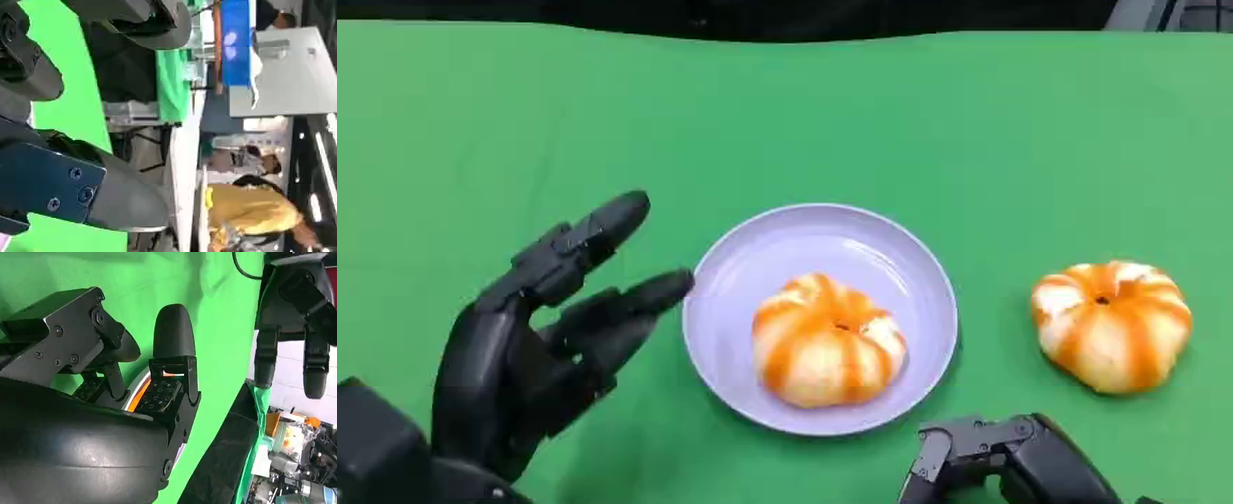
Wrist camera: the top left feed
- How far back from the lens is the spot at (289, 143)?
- around 569.3 cm
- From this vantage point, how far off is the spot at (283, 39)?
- around 167.8 cm
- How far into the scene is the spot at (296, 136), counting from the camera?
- around 581.1 cm
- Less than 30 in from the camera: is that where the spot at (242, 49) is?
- no
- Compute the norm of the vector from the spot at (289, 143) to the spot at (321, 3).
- around 207.5 cm
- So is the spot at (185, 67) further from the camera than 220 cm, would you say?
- no
